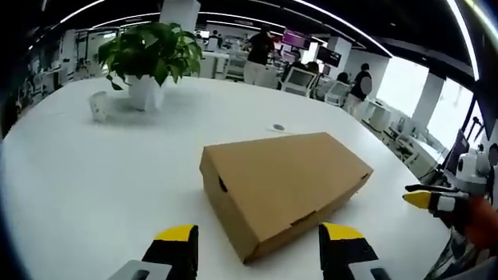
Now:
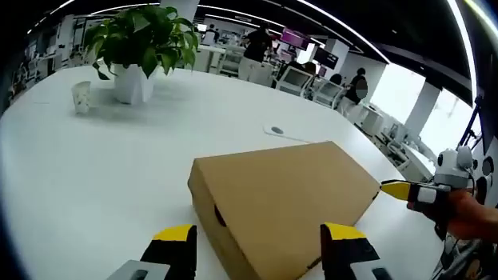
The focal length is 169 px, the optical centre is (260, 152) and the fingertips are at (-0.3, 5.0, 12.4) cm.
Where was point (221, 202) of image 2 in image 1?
[227, 179]
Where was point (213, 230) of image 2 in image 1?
[217, 201]
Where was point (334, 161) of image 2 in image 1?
[327, 148]
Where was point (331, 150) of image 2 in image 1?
[324, 140]
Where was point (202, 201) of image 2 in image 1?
[209, 178]
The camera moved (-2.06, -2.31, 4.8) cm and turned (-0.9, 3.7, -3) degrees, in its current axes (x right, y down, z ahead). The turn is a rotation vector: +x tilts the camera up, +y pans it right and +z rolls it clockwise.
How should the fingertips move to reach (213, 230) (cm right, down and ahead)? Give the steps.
Same point in image 1: (217, 201)
Lens distortion: too large to triangulate
Depth ≈ 16.2 cm
Right of the camera ≈ -5.0 cm
Down from the camera ≈ 8.3 cm
Offset = (right, down, depth) - fingertips = (-5.0, 8.3, 16.2) - (-0.3, 5.0, 12.4) = (-4.7, 3.3, 3.8) cm
Is that point where the fingertips would close? no
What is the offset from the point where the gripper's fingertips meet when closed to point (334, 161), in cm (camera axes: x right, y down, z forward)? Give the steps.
Same point in image 1: (327, 148)
Lens distortion: too large to triangulate
Depth ≈ 27.7 cm
Right of the camera ≈ 13.0 cm
Down from the camera ≈ 1.5 cm
Offset = (right, down, depth) - fingertips = (13.0, 1.5, 27.7) - (-0.3, 5.0, 12.4) = (13.3, -3.5, 15.3) cm
Is that point where the fingertips would close? no
